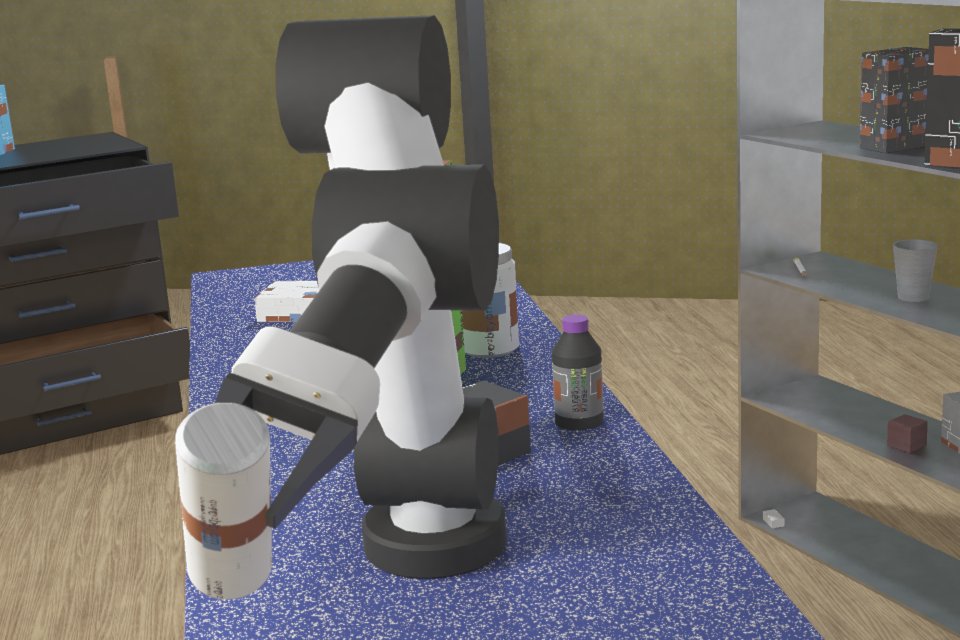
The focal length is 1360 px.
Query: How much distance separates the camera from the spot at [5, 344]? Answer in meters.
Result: From the lens, the spot at [5, 344] is about 3.4 m away.
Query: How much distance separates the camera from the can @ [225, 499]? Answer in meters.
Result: From the lens, the can @ [225, 499] is about 0.8 m away.
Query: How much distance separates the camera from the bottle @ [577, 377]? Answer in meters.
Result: From the lens, the bottle @ [577, 377] is about 1.6 m away.
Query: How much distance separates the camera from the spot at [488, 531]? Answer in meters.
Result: From the lens, the spot at [488, 531] is about 1.3 m away.
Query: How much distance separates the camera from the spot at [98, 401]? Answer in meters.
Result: From the lens, the spot at [98, 401] is about 3.4 m away.
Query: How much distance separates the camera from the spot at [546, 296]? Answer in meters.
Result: From the lens, the spot at [546, 296] is about 4.3 m away.
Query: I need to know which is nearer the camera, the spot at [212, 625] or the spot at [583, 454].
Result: Comparing how far the spot at [212, 625] and the spot at [583, 454] are from the camera, the nearer is the spot at [212, 625].
